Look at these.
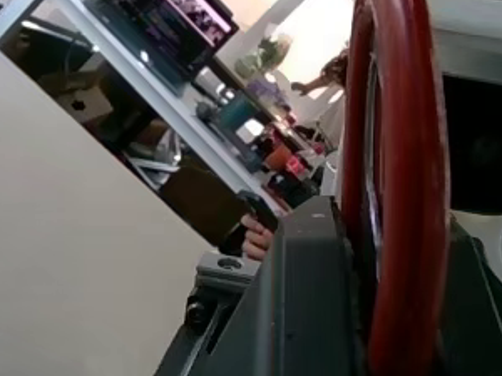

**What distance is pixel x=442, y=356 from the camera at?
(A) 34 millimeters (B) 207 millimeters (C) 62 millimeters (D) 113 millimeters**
(C)

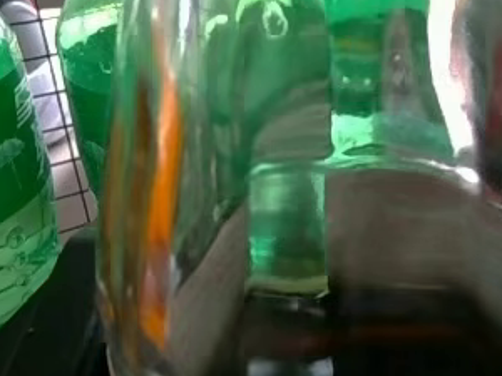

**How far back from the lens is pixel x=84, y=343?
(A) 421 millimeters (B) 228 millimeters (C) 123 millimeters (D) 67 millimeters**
(D)

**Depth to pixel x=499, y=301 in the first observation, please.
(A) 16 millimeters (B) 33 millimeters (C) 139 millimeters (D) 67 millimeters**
(D)

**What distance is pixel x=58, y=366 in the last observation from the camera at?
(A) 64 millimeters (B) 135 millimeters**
(A)

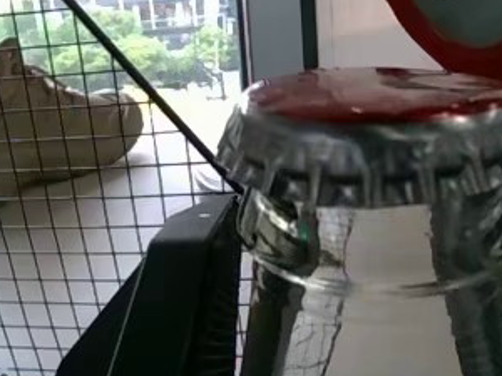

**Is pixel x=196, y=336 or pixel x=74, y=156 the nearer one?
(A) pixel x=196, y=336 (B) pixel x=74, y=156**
(A)

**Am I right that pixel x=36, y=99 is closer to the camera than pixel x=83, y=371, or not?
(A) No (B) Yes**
(A)

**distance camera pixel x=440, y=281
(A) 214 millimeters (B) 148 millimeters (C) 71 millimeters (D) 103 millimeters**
(C)

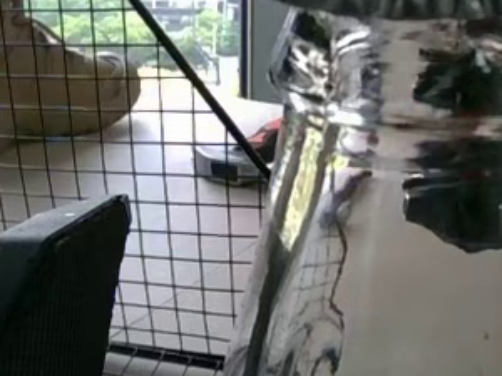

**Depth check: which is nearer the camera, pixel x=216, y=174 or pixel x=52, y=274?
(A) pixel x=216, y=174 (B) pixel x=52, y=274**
(B)

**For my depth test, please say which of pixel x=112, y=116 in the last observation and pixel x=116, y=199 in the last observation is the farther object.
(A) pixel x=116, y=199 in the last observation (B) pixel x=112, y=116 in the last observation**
(B)

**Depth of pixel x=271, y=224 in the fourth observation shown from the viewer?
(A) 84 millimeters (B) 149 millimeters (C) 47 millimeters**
(A)

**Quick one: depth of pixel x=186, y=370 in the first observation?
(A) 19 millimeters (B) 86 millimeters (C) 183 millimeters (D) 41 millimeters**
(B)

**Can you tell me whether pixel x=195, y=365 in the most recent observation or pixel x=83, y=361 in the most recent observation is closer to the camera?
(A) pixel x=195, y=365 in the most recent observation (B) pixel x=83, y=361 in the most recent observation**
(B)

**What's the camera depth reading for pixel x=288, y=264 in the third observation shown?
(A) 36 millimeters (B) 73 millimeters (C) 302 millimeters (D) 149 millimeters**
(B)

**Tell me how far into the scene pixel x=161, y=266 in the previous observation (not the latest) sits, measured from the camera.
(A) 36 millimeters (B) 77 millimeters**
(B)

